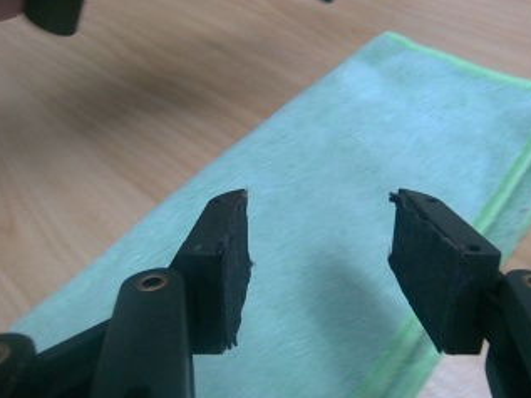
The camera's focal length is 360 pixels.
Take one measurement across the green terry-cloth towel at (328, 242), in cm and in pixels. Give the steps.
Actual size ≈ 13.6 cm
Endpoints: (243, 139), (431, 367)
Apparent size = √((431 - 243)² + (367 - 139)²) = 296 px
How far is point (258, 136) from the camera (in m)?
0.198
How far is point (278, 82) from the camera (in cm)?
22.4
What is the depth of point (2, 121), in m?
0.224
